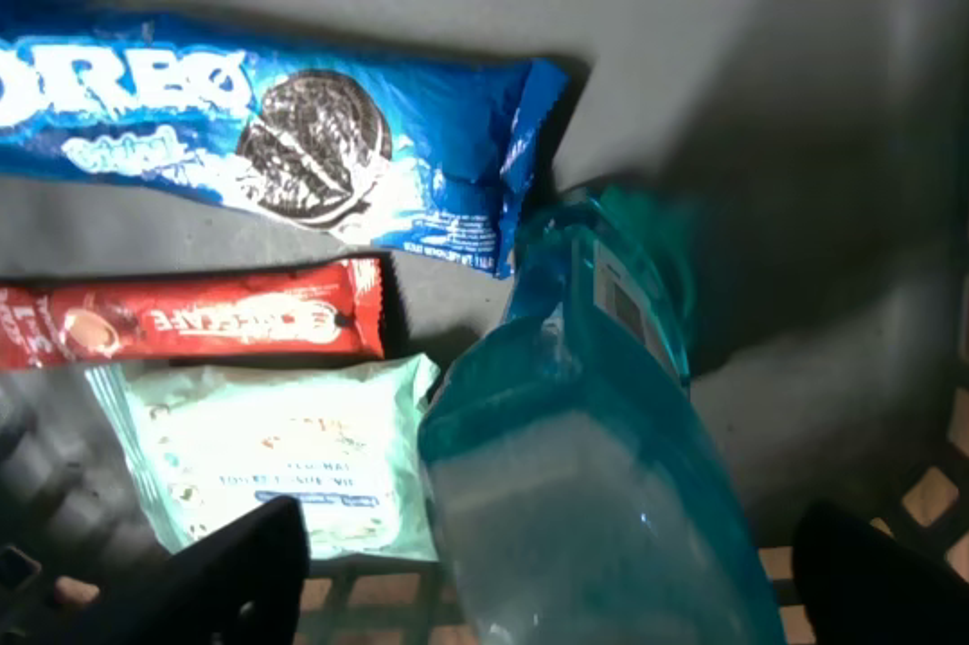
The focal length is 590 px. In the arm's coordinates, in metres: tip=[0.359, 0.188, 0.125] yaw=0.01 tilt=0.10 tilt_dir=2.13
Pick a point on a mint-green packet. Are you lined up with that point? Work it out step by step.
Mint-green packet: at (241, 437)
Going straight down, the gripper lands at: (561, 313)
Gap right in the image ≈ -0.106 m
Gap up in the image ≈ -0.042 m
Image right, in the arm's axes = (cos(yaw), sin(yaw)) = (cos(0.01), sin(0.01)) = (1.000, 0.010)
Image up, in the arm's axes = (-sin(yaw), cos(yaw)) = (-0.010, 1.000)
Move = gap right * image right + gap up * image up = -0.106 * (1.000, 0.010) + (-0.042) * (-0.010, 1.000) = (-0.106, -0.043) m
Goal = tip + move = (0.359, 0.188) + (-0.106, -0.043) = (0.253, 0.145) m
Distance to move = sqrt((-0.106)^2 + (-0.043)^2) = 0.114 m
Lined up (within 0.02 m)? 0.114 >= 0.02, so no
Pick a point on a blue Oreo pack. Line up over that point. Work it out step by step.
Blue Oreo pack: at (369, 146)
Going straight down, the gripper lands at: (561, 313)
Gap right in the image ≈ -0.051 m
Gap up in the image ≈ 0.053 m
Image right, in the arm's axes = (cos(yaw), sin(yaw)) = (cos(0.01), sin(0.01)) = (1.000, 0.010)
Image up, in the arm's axes = (-sin(yaw), cos(yaw)) = (-0.010, 1.000)
Move = gap right * image right + gap up * image up = -0.051 * (1.000, 0.010) + 0.053 * (-0.010, 1.000) = (-0.052, 0.052) m
Goal = tip + move = (0.359, 0.188) + (-0.052, 0.052) = (0.307, 0.240) m
Distance to move = sqrt((-0.052)^2 + 0.052^2) = 0.074 m
Lined up to begin with (within 0.02 m)? 0.074 >= 0.02, so no
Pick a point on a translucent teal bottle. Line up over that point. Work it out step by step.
Translucent teal bottle: at (597, 548)
Going straight down, the gripper lands at: (561, 313)
Gap right in the image ≈ 0.008 m
Gap up in the image ≈ 0.020 m (measured in the arm's xy plane; from this camera angle, the point appears below the landing spot)
Image right, in the arm's axes = (cos(yaw), sin(yaw)) = (cos(0.01), sin(0.01)) = (1.000, 0.010)
Image up, in the arm's axes = (-sin(yaw), cos(yaw)) = (-0.010, 1.000)
Move = gap right * image right + gap up * image up = 0.008 * (1.000, 0.010) + 0.020 * (-0.010, 1.000) = (0.008, 0.020) m
Goal = tip + move = (0.359, 0.188) + (0.008, 0.020) = (0.367, 0.208) m
Distance to move = sqrt(0.008^2 + 0.020^2) = 0.022 m
Lined up to begin with (within 0.02 m)? 0.022 >= 0.02, so no
